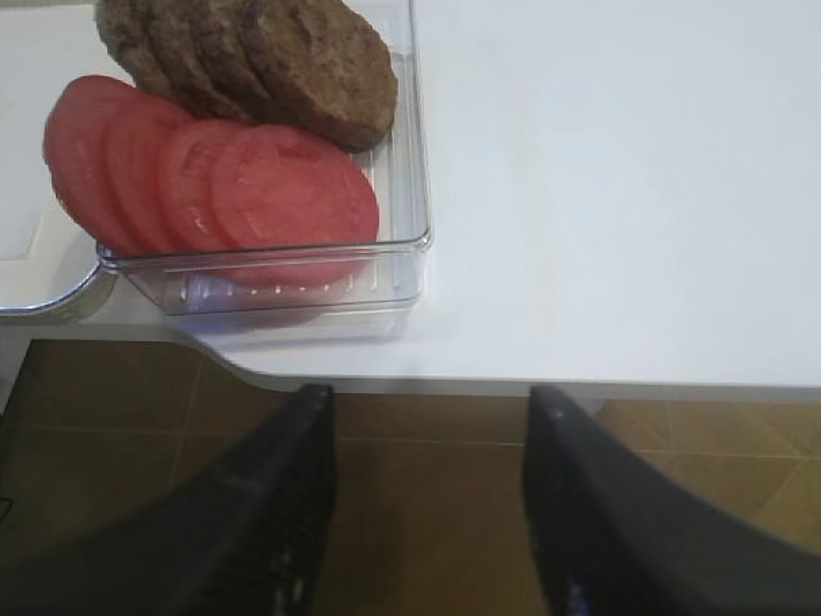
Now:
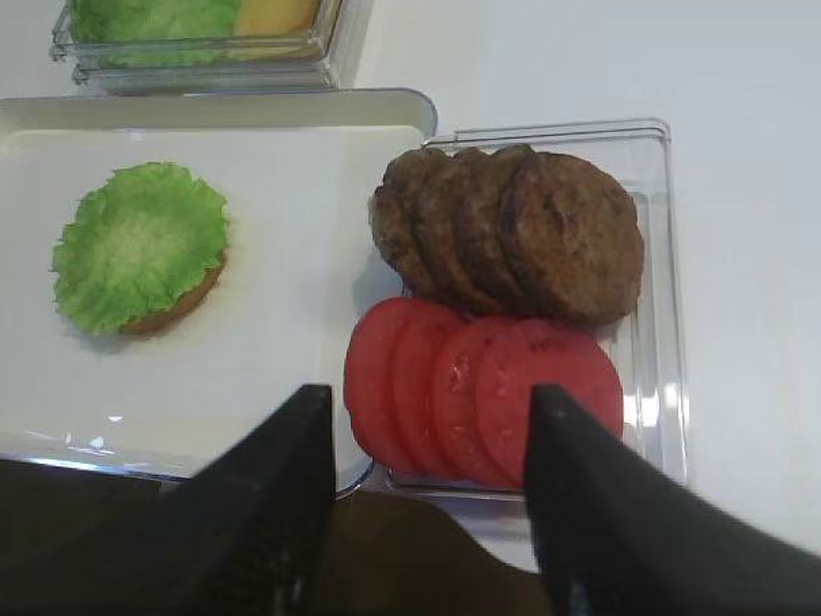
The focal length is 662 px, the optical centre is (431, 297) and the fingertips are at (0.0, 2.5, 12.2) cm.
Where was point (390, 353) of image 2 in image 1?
[105, 123]
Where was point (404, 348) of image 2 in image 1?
[123, 122]
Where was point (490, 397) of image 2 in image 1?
[229, 185]
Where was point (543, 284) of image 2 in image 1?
[286, 79]
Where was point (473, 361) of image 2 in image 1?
[211, 152]
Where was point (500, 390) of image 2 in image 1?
[242, 180]
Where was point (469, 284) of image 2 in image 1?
[208, 83]
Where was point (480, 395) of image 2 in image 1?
[218, 181]
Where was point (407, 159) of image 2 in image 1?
out of view
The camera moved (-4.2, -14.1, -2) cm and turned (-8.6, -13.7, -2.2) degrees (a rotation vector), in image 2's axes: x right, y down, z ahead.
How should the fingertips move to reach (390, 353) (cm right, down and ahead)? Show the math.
In image 1: (105, 123)
Lens distortion: small
Corrected for the turn = (105, 123) rotated by (8.6, 13.7, 2.2) degrees = (281, 22)
Parallax in y = 22 - 353 = -331 px
Pixels from centre = 22 - 297 = -275 px
Depth = (focal length * move down - pixels from centre * move ahead) / parallax = (662 * (-14.1) - (-275) * (-2)) / (-331) = (-9334.2 - 550) / (-331) = -9884.2 / (-331) = 29.9 cm
Right of the camera = (x - centre x) * depth / focal length = (390 - 431) * 29.9 / 662 = -1.9 cm
Down from the camera = (y - centre y) * depth / focal length = (353 - 297) * 29.9 / 662 = 2.5 cm
Offset = (right, down, depth) - fingertips = (-1.9, 2.5, 29.9) - (0.0, 2.5, 12.2) = (-1.9, 0.0, 17.7) cm
Between the fingers? no
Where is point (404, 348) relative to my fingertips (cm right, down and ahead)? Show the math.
In image 1: (123, 122)
Lens distortion: small
Corrected for the turn = (123, 122) rotated by (8.6, 13.7, 2.2) degrees = (297, 20)
Parallax in y = 20 - 348 = -328 px
Pixels from centre = 20 - 297 = -277 px
Depth = (focal length * move down - pixels from centre * move ahead) / parallax = (662 * (-14.1) - (-277) * (-2)) / (-328) = (-9334.2 - 554) / (-328) = -9888.2 / (-328) = 30.1 cm
Right of the camera = (x - centre x) * depth / focal length = (404 - 431) * 30.1 / 662 = -1.2 cm
Down from the camera = (y - centre y) * depth / focal length = (348 - 297) * 30.1 / 662 = 2.3 cm
Offset = (right, down, depth) - fingertips = (-1.2, 2.3, 30.1) - (0.0, 2.5, 12.2) = (-1.2, -0.2, 17.9) cm
Between the fingers? no
